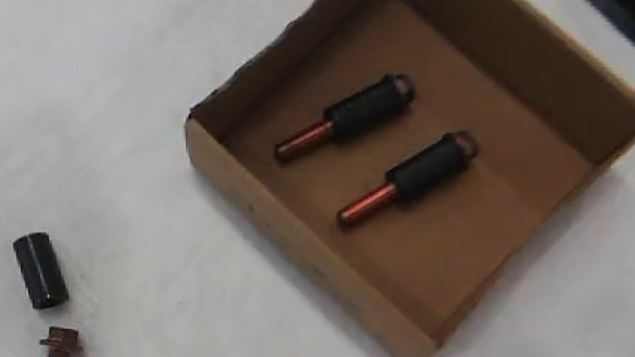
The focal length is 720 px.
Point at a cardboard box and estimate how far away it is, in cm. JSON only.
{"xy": [497, 73], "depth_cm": 36.8}
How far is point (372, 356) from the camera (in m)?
0.35
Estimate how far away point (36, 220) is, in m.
0.37
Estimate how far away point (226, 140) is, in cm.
37.1
